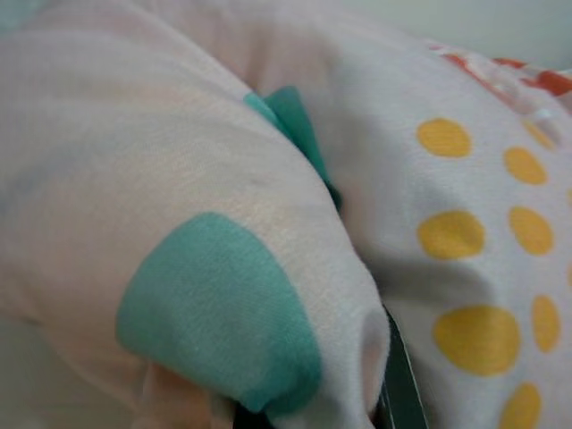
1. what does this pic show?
A blurry close-up of soft, light-colored cloth with teal patches and yellow dots.
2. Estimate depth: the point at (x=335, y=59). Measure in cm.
approximately 9.4 cm
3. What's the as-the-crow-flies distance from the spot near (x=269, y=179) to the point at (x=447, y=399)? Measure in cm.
approximately 5.3 cm
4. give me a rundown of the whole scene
Pale, bunched-up cloth fills most of the view, with a large teal patch low on the left part and yellow dots on the right. There's some red patterning near the upper right edge and a plain pale background behind. Something dark is partly visible at the bottom, and the shot is a bit blurry.
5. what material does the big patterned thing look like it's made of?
It looks like soft fabric.
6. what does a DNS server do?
It translates domain names into IP addresses.
